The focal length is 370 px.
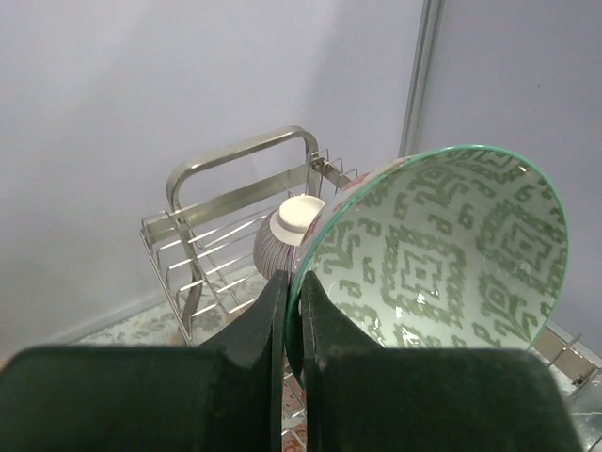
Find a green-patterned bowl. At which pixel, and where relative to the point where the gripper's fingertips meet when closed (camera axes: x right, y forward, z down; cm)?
[442, 255], offset (7.1, 2.8, -0.7)

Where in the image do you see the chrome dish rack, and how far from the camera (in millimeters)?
(235,155), 430 millimeters

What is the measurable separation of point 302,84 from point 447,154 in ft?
1.98

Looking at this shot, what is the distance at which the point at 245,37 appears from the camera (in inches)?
22.91

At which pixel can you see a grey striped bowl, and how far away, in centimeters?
(283, 239), 35.9 centimeters

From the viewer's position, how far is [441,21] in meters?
0.73

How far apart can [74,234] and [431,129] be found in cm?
77.3

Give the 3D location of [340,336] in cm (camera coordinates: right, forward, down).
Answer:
(0.8, 8.2, 2.3)

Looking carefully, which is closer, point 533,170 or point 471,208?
point 533,170

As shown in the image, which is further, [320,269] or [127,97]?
[127,97]

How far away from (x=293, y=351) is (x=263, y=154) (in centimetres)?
64.8

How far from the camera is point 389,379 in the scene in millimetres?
33

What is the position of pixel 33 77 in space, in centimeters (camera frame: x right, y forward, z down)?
(-35.3, 47.2, -20.1)

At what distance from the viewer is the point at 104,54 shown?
0.50 m

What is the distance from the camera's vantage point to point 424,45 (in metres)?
0.77

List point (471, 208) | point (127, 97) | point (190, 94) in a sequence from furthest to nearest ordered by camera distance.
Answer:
1. point (190, 94)
2. point (127, 97)
3. point (471, 208)

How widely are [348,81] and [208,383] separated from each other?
0.78m

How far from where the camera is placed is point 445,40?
74.1 centimetres

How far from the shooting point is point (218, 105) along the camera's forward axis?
0.62 m

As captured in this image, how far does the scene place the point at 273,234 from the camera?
366 mm
